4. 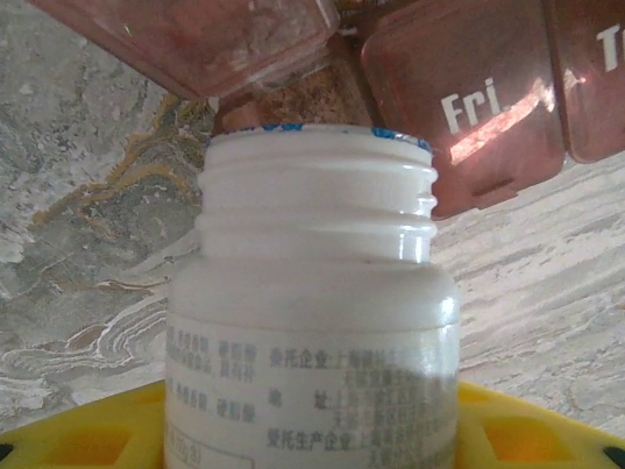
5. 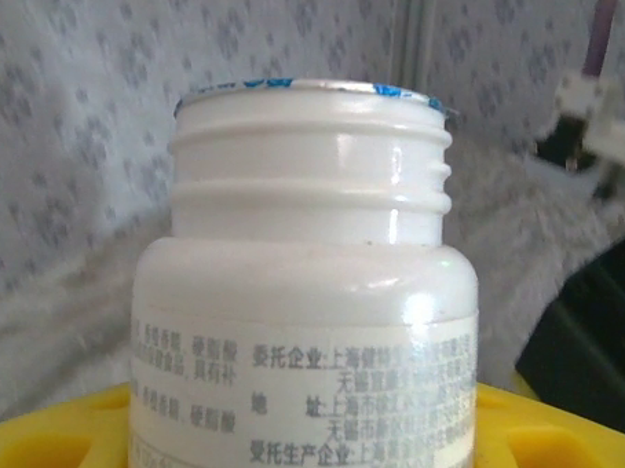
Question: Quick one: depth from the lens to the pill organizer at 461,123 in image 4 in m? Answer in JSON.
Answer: {"estimate_m": 0.079}

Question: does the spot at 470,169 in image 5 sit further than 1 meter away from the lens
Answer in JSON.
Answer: {"estimate": false}

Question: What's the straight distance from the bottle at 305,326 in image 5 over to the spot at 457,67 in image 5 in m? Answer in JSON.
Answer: {"estimate_m": 0.785}

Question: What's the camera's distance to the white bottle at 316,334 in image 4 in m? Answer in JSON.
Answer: {"estimate_m": 0.057}

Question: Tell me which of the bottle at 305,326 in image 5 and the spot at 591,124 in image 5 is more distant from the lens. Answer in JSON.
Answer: {"estimate": "spot at 591,124 in image 5"}

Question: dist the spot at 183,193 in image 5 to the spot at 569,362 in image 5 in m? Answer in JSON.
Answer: {"estimate_m": 0.192}

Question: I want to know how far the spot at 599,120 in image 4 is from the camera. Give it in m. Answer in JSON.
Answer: {"estimate_m": 0.080}

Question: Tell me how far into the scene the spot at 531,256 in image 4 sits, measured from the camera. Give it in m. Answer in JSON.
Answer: {"estimate_m": 0.127}

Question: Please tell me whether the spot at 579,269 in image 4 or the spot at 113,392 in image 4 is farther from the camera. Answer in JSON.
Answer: {"estimate": "spot at 113,392 in image 4"}

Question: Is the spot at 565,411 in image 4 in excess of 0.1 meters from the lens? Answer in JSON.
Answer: {"estimate": true}

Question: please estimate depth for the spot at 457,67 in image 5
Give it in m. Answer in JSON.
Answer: {"estimate_m": 0.766}

